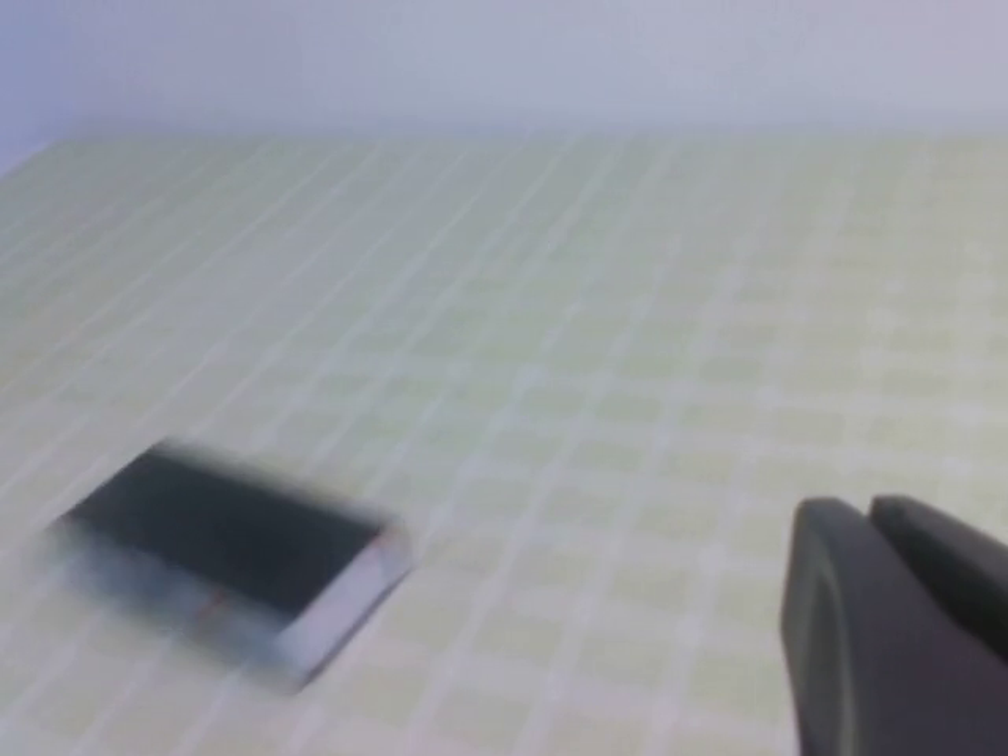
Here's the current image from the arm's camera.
Q1. To grasp the case @ 238,545, what opening width is needed? Measure in inches.
A1. 3.3 inches.

Q2. Compute the depth of the case @ 238,545 in camera coordinates. Measure in inches.
A2. 18.0 inches.

